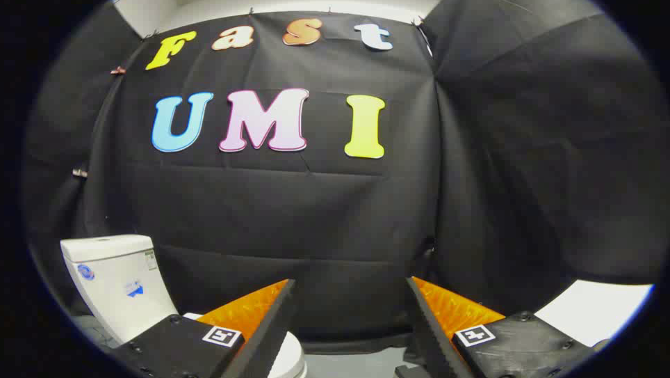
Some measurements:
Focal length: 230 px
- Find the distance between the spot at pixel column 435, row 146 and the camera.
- 0.906 m
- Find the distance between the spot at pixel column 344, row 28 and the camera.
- 1.017 m
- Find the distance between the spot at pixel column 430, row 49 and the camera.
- 1.023 m
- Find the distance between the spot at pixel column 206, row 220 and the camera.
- 0.784 m
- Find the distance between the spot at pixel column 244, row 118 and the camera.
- 0.865 m
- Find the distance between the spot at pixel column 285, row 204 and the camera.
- 0.819 m
